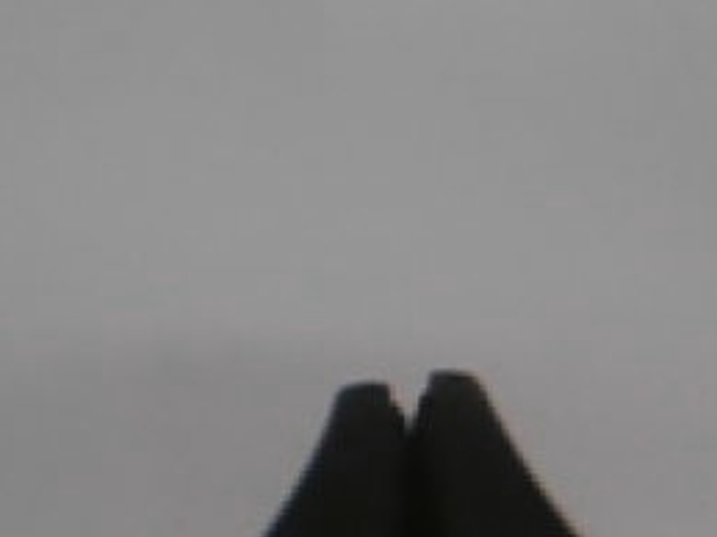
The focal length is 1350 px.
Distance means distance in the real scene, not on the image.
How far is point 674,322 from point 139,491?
0.092 m

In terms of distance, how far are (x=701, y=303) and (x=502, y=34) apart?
0.060m

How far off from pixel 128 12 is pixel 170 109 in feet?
0.072

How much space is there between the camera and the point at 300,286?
0.774 feet

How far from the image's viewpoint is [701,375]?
222 millimetres

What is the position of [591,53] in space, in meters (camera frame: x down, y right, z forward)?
(-0.038, 0.042, 0.238)

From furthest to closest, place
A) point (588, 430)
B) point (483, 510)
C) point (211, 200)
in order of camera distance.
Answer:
point (211, 200) > point (588, 430) > point (483, 510)

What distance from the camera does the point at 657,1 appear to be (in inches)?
9.37

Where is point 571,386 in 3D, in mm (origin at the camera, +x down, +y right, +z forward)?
(19, 35, 224)

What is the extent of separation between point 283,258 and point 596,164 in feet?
0.187

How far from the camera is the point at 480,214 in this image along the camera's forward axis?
0.235 meters

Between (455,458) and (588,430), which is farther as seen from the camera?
(588,430)

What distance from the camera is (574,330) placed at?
0.227 meters

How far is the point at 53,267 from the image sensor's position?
244 mm

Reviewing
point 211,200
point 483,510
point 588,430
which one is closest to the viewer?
point 483,510

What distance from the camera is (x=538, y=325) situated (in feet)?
0.748

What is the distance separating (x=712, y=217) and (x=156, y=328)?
9.7 centimetres

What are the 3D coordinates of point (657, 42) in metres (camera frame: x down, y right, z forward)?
(-0.040, 0.053, 0.236)

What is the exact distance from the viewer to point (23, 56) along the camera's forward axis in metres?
0.256

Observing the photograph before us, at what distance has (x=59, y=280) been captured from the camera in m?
0.243

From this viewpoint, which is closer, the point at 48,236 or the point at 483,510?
the point at 483,510

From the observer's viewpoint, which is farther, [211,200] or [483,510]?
[211,200]
